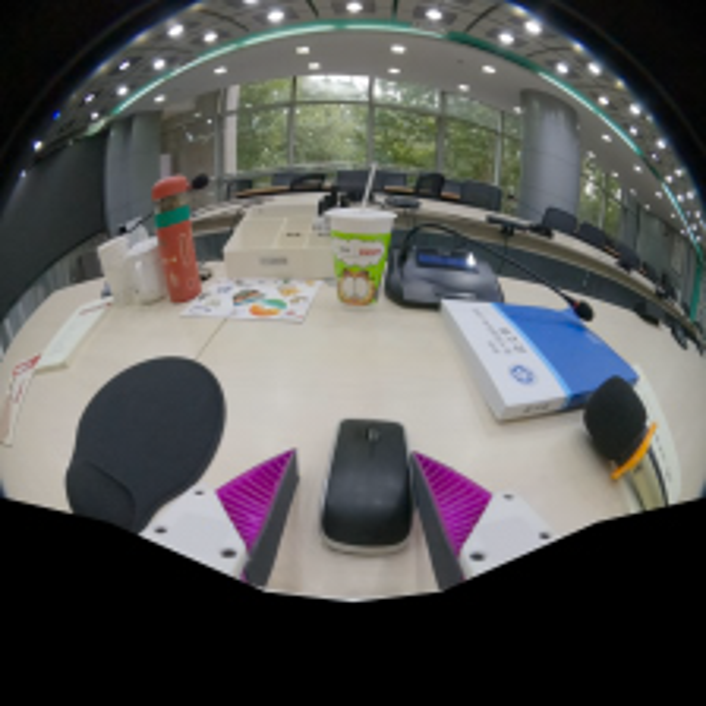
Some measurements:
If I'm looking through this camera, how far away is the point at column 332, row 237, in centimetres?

33.6cm.

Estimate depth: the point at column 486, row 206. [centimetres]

The camera is 235.6cm from the point at column 486, row 206.

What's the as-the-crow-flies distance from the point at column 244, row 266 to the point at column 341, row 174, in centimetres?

It's about 400.9cm.

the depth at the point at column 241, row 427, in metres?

Looks like 0.222m.

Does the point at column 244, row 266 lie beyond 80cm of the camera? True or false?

false

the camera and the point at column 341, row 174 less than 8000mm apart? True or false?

true

